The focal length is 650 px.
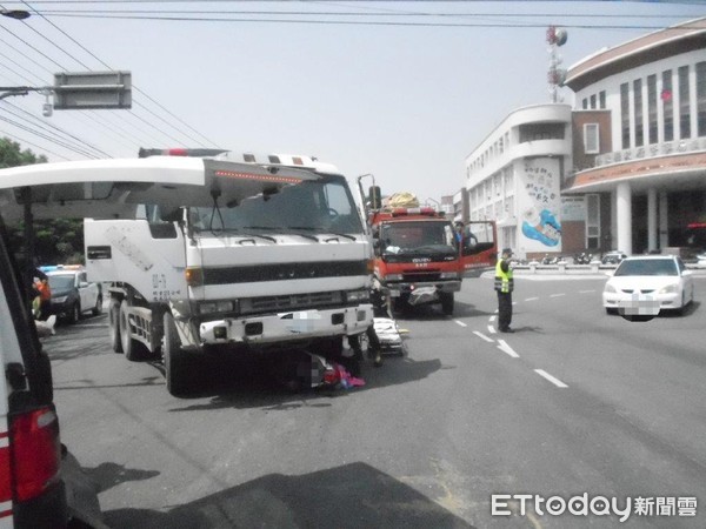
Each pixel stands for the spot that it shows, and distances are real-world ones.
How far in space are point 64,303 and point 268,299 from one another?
14.2m

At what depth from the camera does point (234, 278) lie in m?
7.02

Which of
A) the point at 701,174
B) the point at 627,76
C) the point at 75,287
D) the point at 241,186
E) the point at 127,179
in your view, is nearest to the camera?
the point at 127,179

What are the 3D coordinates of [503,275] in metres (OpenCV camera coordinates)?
(3.09, 0.23, 13.41)

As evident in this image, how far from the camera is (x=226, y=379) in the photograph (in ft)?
29.0

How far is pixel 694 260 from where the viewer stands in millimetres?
47062

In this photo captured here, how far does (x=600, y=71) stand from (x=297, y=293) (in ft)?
193

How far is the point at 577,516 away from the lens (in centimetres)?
409

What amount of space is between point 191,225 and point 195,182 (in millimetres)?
2699

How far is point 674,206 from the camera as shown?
5828 centimetres

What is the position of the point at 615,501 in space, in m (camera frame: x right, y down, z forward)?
(1.72, 1.55, 4.25)

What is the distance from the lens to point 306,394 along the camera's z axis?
777cm

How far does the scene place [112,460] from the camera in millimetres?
5488

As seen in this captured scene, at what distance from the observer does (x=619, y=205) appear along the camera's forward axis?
51.5 metres

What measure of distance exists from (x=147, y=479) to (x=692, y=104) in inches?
2129

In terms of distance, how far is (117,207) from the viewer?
5.43 metres

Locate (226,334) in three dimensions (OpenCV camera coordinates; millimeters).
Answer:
(-1356, 751, 6992)

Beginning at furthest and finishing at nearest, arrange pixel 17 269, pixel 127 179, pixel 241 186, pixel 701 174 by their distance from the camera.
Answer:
pixel 701 174 → pixel 241 186 → pixel 127 179 → pixel 17 269

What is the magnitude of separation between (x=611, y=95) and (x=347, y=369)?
57.1 metres

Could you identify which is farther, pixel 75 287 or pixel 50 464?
pixel 75 287

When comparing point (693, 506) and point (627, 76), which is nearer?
point (693, 506)

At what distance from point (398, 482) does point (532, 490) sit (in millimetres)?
933

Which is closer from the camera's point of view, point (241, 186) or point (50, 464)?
point (50, 464)
